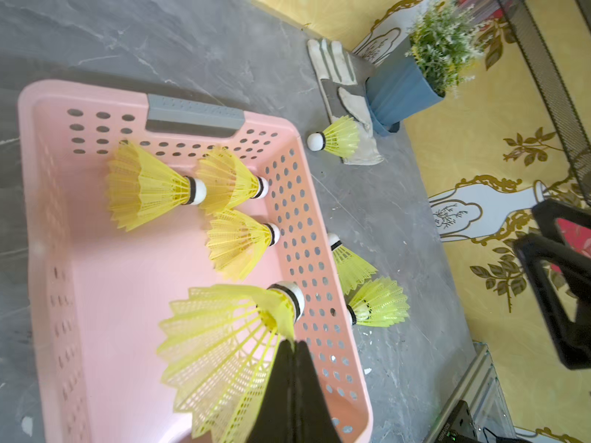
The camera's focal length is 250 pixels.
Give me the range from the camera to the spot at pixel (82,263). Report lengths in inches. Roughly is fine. roughly 7in
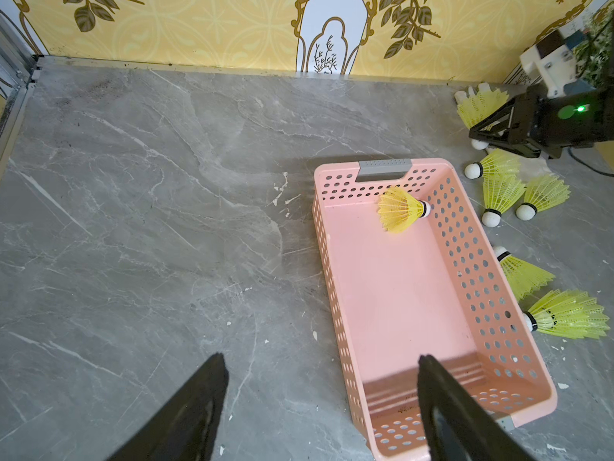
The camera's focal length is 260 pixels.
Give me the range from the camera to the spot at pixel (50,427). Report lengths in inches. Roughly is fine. roughly 10in
